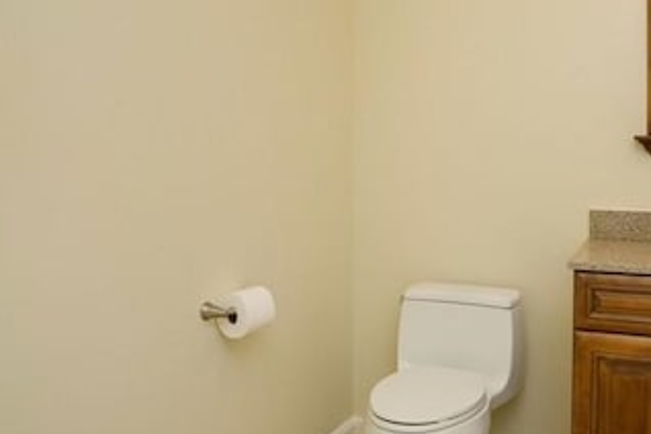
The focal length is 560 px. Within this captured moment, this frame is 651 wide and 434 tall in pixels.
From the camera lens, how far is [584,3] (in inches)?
75.2

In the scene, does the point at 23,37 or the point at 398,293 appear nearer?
the point at 23,37

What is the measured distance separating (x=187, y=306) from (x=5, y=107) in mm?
706

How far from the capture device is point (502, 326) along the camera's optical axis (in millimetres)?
2003

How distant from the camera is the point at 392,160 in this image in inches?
94.5

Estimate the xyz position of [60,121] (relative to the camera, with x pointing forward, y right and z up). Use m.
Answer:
(1.38, -0.57, 0.22)

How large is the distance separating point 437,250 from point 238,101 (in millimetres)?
1017

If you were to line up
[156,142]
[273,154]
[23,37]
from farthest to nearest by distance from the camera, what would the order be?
[273,154] → [156,142] → [23,37]

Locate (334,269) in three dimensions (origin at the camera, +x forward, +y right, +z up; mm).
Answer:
(2411, 58, -208)

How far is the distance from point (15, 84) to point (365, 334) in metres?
1.69

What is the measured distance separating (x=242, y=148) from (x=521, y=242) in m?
1.11

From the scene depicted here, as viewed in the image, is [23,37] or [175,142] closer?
[23,37]

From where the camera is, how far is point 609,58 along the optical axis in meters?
1.89

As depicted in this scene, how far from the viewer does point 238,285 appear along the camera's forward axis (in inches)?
75.4

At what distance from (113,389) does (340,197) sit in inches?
45.3

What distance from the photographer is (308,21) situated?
2.13 meters

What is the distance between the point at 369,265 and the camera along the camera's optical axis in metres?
2.50

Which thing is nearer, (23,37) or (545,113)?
(23,37)

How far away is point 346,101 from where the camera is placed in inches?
94.8

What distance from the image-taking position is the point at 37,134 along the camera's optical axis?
4.41 ft

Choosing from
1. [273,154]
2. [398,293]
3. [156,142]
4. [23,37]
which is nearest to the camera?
[23,37]

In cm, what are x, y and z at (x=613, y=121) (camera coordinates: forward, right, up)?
(191, 107, 35)

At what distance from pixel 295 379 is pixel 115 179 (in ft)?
3.47
